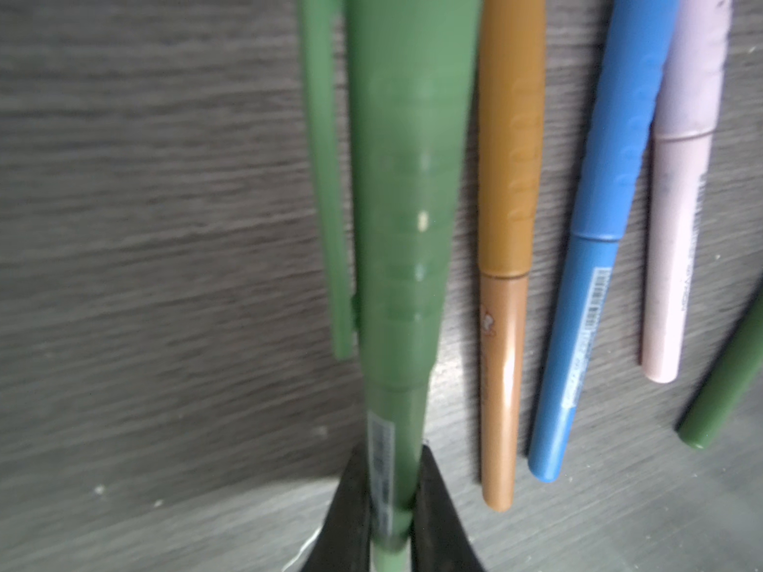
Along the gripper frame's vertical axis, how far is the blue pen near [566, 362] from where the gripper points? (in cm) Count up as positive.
2.2
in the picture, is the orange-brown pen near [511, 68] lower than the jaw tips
no
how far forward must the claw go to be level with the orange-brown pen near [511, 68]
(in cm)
1.7
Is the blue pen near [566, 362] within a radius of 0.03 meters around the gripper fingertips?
no
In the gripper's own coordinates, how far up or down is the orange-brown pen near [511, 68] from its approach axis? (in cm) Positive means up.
9.4
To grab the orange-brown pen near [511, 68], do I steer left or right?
right
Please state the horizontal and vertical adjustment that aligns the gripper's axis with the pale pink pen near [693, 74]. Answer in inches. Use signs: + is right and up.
(3.1, 3.7)
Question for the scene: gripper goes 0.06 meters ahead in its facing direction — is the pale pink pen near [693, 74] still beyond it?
no
